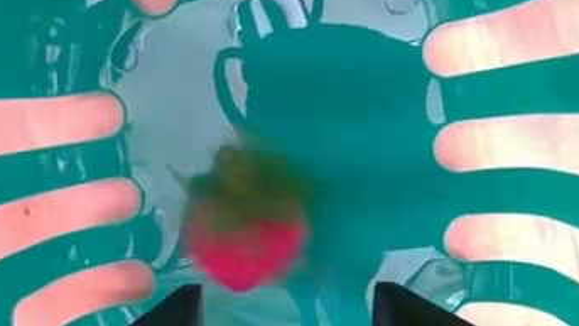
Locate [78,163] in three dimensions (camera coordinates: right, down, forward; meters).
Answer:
(-0.063, 0.000, 0.158)

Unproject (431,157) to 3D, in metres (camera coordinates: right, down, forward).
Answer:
(0.039, -0.001, 0.158)

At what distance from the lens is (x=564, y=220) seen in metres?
0.156

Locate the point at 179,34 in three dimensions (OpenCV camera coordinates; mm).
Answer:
(-32, -36, 158)

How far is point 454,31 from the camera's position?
153 millimetres

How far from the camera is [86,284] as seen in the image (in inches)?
6.27

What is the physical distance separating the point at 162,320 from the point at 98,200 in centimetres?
8.8

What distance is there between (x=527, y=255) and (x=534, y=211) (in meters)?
0.013

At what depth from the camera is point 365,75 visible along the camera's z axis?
6.16 inches

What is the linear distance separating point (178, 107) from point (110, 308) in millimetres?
65

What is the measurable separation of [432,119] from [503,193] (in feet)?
0.093

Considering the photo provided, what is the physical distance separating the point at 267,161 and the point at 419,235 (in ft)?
0.160

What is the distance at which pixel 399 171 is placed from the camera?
0.521 ft

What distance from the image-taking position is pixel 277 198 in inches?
6.40

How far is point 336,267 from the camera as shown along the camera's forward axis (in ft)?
0.538

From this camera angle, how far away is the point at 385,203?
160 millimetres

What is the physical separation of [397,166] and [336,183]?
0.018m

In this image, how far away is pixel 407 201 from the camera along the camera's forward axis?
16.0cm
